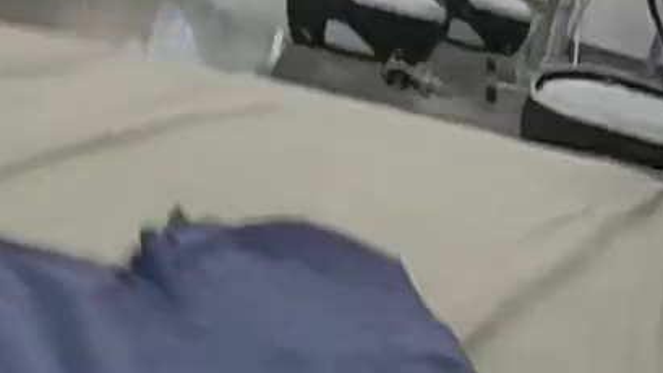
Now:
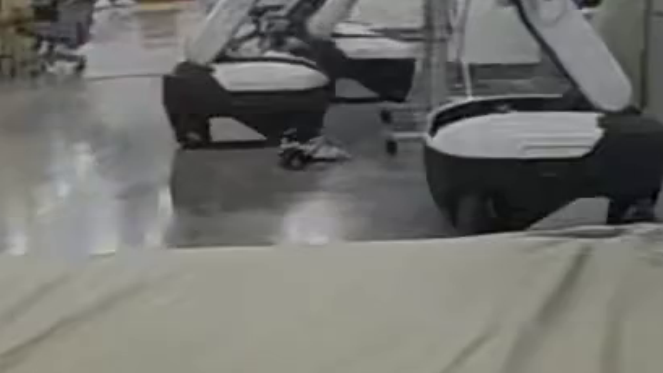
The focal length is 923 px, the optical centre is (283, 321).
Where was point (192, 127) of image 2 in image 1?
[307, 24]
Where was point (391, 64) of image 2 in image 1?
[508, 20]
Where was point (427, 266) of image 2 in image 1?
[534, 160]
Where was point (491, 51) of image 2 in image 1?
[606, 35]
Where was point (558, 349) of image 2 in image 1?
[635, 239]
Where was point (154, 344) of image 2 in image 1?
[300, 143]
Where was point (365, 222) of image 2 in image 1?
hidden
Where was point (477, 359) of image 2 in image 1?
[568, 226]
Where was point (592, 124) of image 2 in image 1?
out of view
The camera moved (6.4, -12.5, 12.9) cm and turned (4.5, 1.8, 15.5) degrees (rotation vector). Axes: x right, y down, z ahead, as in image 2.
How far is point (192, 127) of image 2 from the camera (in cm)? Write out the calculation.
Match in image 1: (307, 24)
Lens distortion: too large to triangulate
Depth by eye: about 405.0 cm
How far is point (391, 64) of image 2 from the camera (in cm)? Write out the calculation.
Match in image 1: (508, 20)
Lens distortion: too large to triangulate
Depth by eye: about 503.7 cm
